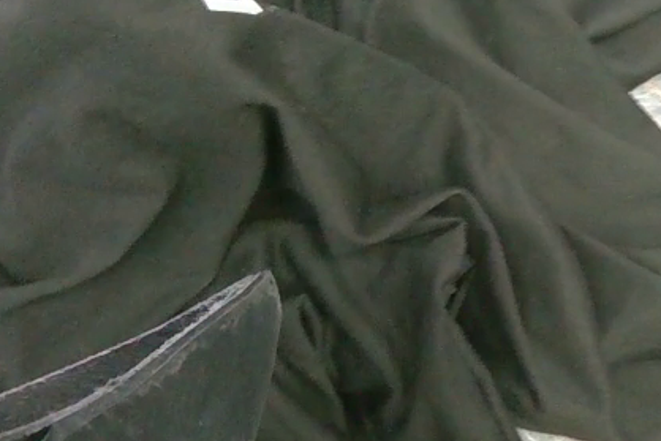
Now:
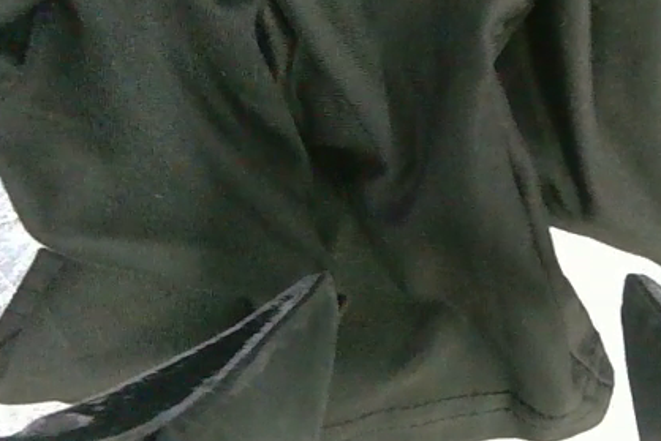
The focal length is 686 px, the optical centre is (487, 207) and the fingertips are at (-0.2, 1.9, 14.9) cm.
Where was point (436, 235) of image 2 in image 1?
[432, 435]
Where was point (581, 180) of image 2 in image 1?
[527, 382]
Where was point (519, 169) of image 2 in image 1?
[479, 377]
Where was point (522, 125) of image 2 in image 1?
[480, 350]
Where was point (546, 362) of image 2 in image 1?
out of view
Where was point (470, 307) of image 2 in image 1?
out of view
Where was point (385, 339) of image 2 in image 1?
out of view
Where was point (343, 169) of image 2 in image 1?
[368, 406]
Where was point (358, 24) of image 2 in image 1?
[364, 300]
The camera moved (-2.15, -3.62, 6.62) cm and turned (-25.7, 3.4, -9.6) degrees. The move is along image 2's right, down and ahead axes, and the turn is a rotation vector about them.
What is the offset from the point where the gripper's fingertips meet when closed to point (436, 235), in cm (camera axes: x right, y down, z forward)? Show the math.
In image 1: (432, 435)
Lens distortion: small
Without the rotation = (432, 435) rotated by (25.7, -3.4, 9.6) degrees = (383, 105)
Shift in y = 105 - 235 = -130 px
Pixels from centre = 105 - 207 = -102 px
Depth = (focal length * move down - pixels from centre * move ahead) / shift = (686 * (-3.62) - (-102) * 6.62) / (-130) = (-2483.32 - (-675.24)) / (-130) = -1808.08 / (-130) = 13.9 cm
Right of the camera = (x - centre x) * depth / focal length = (436 - 487) * 13.9 / 686 = -1.0 cm
Down from the camera = (y - centre y) * depth / focal length = (235 - 207) * 13.9 / 686 = 0.6 cm
Offset = (right, down, depth) - fingertips = (-1.0, 0.6, 13.9) - (-0.2, 1.9, 14.9) = (-0.8, -1.3, -1.0) cm
Would the fingertips close on that exact spot? maybe
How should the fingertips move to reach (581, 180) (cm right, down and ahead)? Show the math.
In image 1: (527, 382)
Lens distortion: small
Without the rotation = (527, 382) rotated by (25.7, -3.4, 9.6) degrees = (482, 71)
Shift in y = 71 - 180 = -109 px
Pixels from centre = 71 - 207 = -136 px
Depth = (focal length * move down - pixels from centre * move ahead) / shift = (686 * (-3.62) - (-136) * 6.62) / (-109) = (-2483.32 - (-900.32)) / (-109) = -1583 / (-109) = 14.5 cm
Right of the camera = (x - centre x) * depth / focal length = (581 - 487) * 14.5 / 686 = 2.0 cm
Down from the camera = (y - centre y) * depth / focal length = (180 - 207) * 14.5 / 686 = -0.6 cm
Offset = (right, down, depth) - fingertips = (2.0, -0.6, 14.5) - (-0.2, 1.9, 14.9) = (2.2, -2.5, -0.4) cm
Would the fingertips close on that exact spot? no
